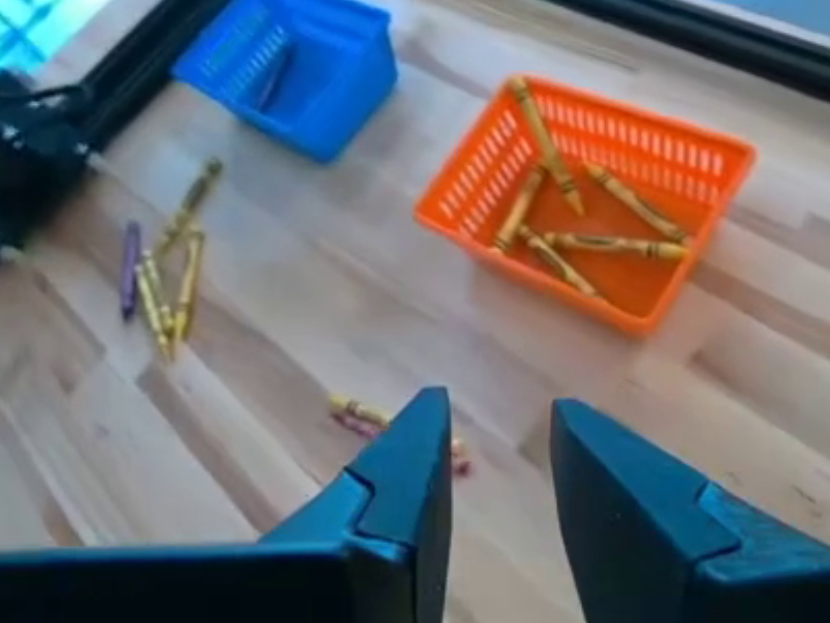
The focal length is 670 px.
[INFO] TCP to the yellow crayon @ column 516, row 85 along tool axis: 13 inches.
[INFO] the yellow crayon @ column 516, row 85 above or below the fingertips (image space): Above.
